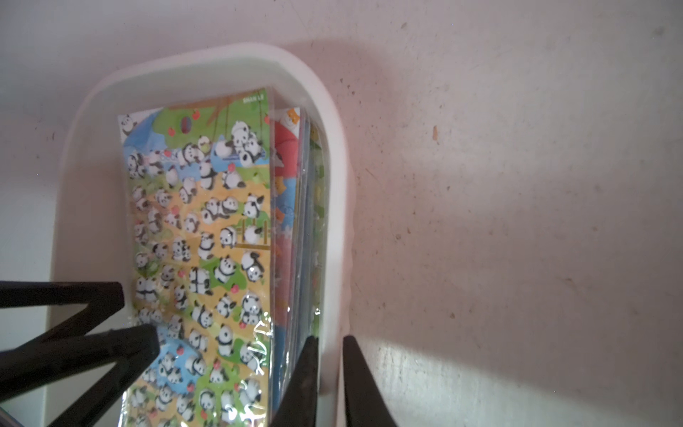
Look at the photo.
The panda sheet at (x=197, y=147) lies roughly 0.116 metres from the fingertips.
